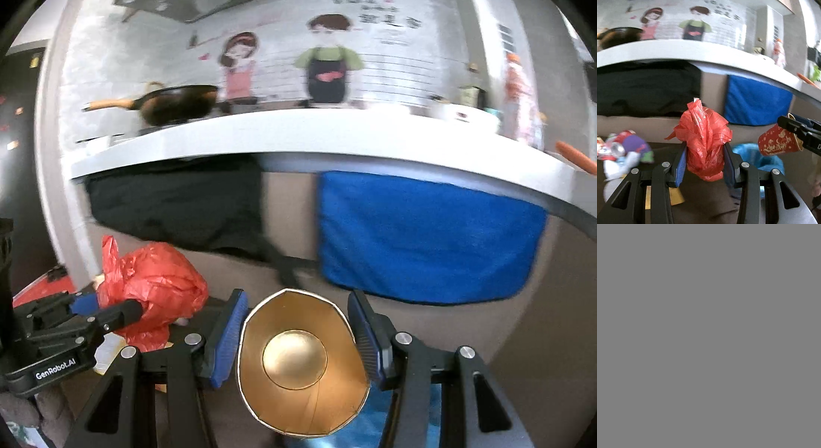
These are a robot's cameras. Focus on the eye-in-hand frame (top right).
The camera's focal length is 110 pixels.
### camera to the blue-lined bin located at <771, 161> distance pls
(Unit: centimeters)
roughly 34.8 cm

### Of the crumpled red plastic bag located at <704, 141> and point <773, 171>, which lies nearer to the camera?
point <773, 171>

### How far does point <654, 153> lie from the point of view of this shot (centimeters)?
roughly 29.8 cm

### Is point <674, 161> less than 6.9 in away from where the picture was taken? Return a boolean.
true

